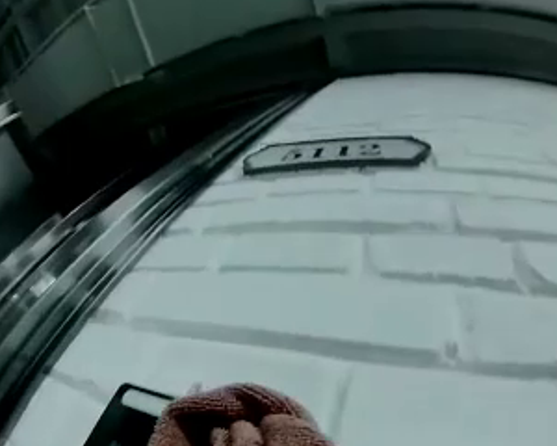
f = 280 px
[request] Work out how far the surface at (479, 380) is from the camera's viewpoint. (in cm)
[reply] 10.8
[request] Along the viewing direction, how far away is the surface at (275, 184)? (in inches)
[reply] 14.7
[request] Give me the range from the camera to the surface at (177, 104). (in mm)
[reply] 1981
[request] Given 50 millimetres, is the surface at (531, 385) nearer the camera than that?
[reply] no
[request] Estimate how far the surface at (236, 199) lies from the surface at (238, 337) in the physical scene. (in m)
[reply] 0.220
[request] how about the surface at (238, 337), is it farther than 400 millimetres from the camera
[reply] no
